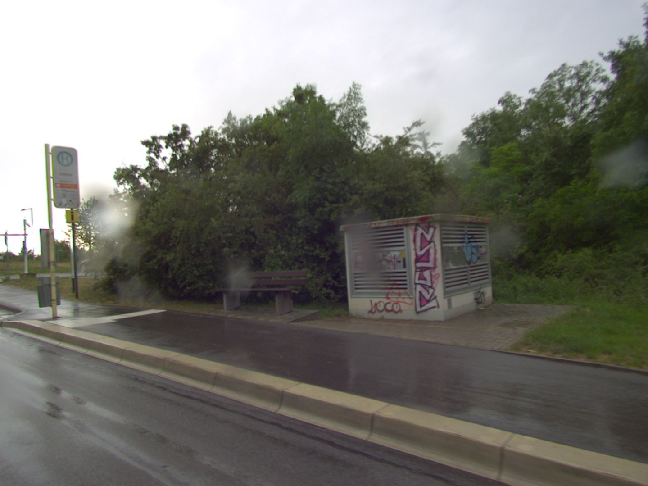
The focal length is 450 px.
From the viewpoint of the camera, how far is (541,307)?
925cm

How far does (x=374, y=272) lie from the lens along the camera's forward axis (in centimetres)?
902

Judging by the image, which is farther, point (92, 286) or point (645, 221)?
point (645, 221)

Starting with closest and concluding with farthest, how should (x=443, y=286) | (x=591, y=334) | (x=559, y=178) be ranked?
(x=591, y=334) → (x=443, y=286) → (x=559, y=178)

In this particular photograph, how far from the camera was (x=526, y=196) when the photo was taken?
21.9m

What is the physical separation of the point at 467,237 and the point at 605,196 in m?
8.04

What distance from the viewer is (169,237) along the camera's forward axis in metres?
11.7

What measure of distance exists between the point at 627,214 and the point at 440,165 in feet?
20.2

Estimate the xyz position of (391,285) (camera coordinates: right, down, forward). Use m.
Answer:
(1.27, 0.80, 8.82)

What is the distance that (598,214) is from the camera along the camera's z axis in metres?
15.3

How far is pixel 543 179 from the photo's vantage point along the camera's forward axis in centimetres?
2383

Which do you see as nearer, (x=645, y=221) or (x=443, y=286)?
(x=443, y=286)

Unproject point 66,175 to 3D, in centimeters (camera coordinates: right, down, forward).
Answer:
(-568, -145, 943)

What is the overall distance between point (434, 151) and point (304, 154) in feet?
12.6

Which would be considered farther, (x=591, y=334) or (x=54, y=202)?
(x=54, y=202)

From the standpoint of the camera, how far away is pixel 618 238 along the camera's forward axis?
52.0 ft

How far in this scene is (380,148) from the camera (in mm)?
11768

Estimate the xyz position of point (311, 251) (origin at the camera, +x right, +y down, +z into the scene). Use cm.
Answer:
(-34, 21, 1162)

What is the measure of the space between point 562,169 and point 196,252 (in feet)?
58.0

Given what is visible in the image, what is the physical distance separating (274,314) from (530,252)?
468 inches

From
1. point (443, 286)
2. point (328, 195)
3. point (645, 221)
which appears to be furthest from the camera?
point (645, 221)

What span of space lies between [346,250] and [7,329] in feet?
24.5

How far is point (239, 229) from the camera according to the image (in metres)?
10.8
